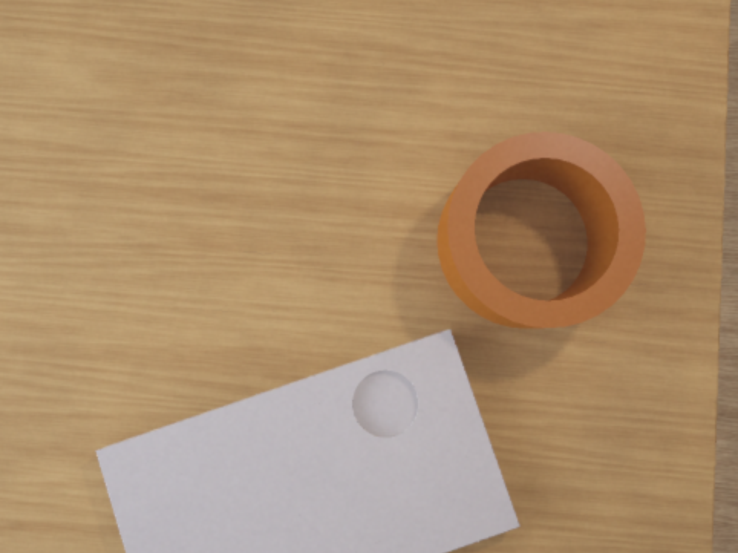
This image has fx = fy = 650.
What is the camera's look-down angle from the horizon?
85 degrees

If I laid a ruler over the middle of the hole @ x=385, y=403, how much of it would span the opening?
3.7 centimeters

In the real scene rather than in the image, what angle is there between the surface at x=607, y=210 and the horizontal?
89 degrees

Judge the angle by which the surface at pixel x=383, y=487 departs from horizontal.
0 degrees

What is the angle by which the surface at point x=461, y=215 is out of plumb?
90 degrees

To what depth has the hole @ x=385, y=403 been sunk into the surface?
0.4 centimeters

